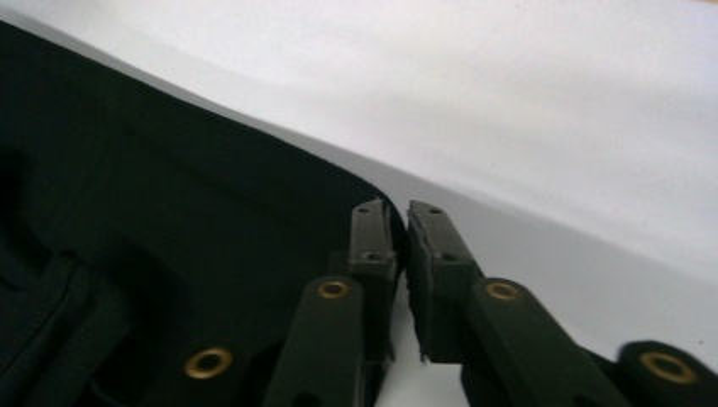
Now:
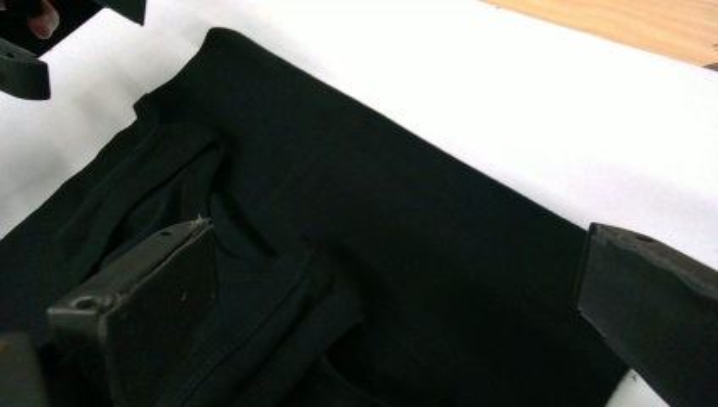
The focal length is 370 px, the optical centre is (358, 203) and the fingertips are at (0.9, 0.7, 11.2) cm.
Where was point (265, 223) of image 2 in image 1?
[57, 240]
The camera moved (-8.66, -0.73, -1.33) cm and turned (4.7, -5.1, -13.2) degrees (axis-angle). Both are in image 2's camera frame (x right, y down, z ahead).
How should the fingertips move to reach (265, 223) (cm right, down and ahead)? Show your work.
In image 1: (57, 240)
Lens distortion: small
Corrected for the turn = (57, 240) rotated by (-4.7, 5.1, 13.2) degrees = (103, 205)
Parallax in x = 103 - 265 = -162 px
Pixels from centre = 103 - 358 = -255 px
Depth = (focal length * move right - pixels from centre * move ahead) / parallax = (370 * (-8.66) - (-255) * (-1.33)) / (-162) = (-3204.2 - 339.15) / (-162) = -3543.35 / (-162) = 21.9 cm
Right of the camera = (x - centre x) * depth / focal length = (265 - 358) * 21.9 / 370 = -5.5 cm
Down from the camera = (y - centre y) * depth / focal length = (223 - 203) * 21.9 / 370 = 1.2 cm
Offset = (right, down, depth) - fingertips = (-5.5, 1.2, 21.9) - (0.9, 0.7, 11.2) = (-6.4, 0.5, 10.7) cm
Is that point where the fingertips would close? no
